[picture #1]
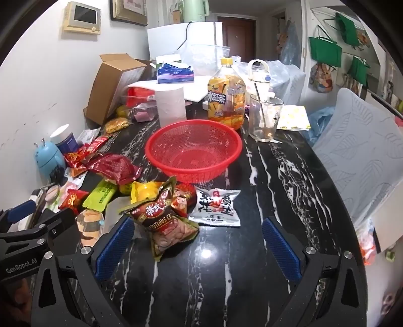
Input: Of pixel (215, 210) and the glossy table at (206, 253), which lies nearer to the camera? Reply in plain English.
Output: Of the two, pixel (215, 210) and the glossy table at (206, 253), the one nearest the camera is the glossy table at (206, 253).
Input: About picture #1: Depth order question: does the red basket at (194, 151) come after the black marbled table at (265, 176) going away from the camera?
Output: Yes
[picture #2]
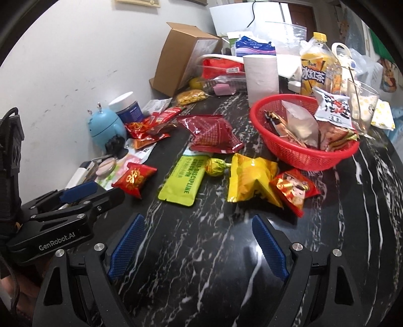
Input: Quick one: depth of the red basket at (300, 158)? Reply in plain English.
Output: Relative to the camera, the red basket at (300, 158) sits at a depth of 15.8 cm.
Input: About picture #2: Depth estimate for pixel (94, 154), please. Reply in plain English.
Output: Looking through the camera, pixel (94, 154) is about 34.6 cm away.
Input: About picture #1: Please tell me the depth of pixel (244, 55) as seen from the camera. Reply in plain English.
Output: From where the picture was taken, pixel (244, 55) is about 278.2 cm away.
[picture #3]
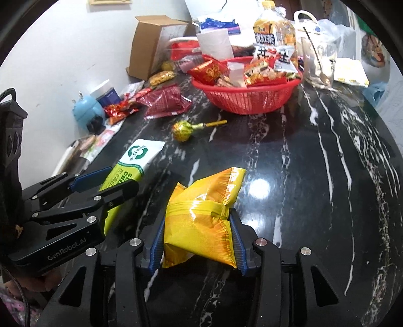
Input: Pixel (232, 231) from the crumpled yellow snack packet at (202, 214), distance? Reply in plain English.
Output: A string stretched from pixel (232, 231) to the crumpled yellow snack packet at (202, 214) would measure 2.2 cm.
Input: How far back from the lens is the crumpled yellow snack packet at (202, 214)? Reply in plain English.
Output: The camera is separated from the crumpled yellow snack packet at (202, 214) by 9.0 cm.
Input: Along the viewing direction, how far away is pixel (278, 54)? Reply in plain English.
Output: The camera sees pixel (278, 54) at a depth of 15.4 cm.
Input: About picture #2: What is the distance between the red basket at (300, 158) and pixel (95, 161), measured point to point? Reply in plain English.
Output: The 3D distance between the red basket at (300, 158) and pixel (95, 161) comes to 38.5 cm.
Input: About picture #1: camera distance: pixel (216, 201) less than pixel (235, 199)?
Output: Yes
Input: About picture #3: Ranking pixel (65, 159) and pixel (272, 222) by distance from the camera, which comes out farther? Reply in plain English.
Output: Comparing how far pixel (65, 159) and pixel (272, 222) are from the camera, the farther is pixel (65, 159).
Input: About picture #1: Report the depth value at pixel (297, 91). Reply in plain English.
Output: Pixel (297, 91) is at a depth of 47.0 cm.
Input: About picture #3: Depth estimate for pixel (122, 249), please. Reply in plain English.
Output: Pixel (122, 249) appears at a camera distance of 6.7 cm.
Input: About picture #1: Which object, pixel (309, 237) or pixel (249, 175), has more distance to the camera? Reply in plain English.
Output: Between pixel (309, 237) and pixel (249, 175), the greater distance from the camera belongs to pixel (249, 175).
